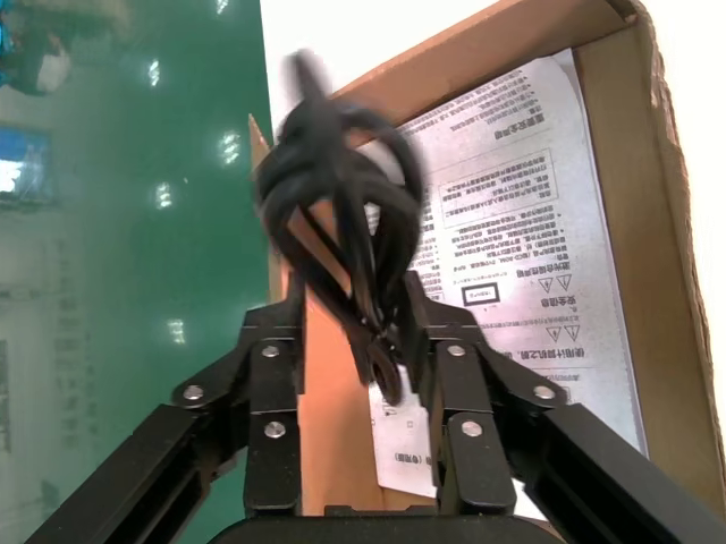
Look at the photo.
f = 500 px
What distance separates the point at (362, 402) from the point at (674, 227), in centimeters? No need to be exact. Write numbers in words.
Eighteen centimetres
Between the point at (488, 303) and the point at (509, 263), what's the distance, in centimeters? No need to be exact. Write numbers in words.
Two centimetres
what's the real distance the point at (720, 425) to the point at (399, 481)
Measure in centimeters. No need to be exact. Write numbers in words.
Sixteen centimetres
Compute the depth of the point at (362, 402) in camera coordinates. Measure in centimeters. No need to be exact. Write numbers in words.
Twenty-nine centimetres
Distance of the point at (720, 425) from camera < 8.8 centimetres? Yes or no?
No
The point at (488, 303) — depth, in centimeters? No need to be exact. Write numbers in words.
Twenty-four centimetres
Determine whether the point at (674, 227) or the point at (605, 470) is closer to the camera.
The point at (605, 470)
